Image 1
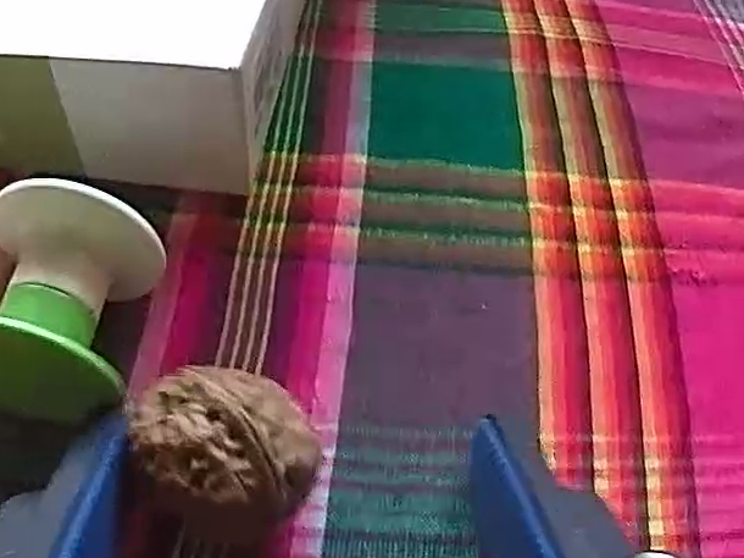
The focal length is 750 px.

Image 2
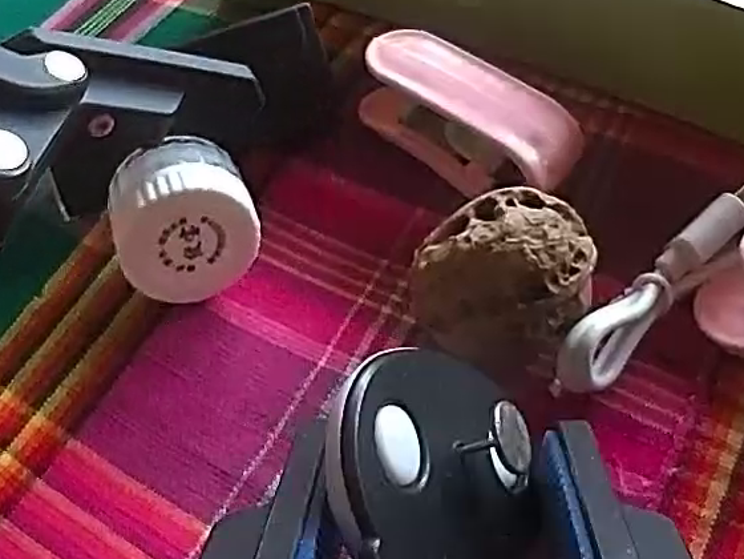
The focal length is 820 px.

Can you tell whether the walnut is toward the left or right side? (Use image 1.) Left
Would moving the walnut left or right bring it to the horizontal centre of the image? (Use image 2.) Left
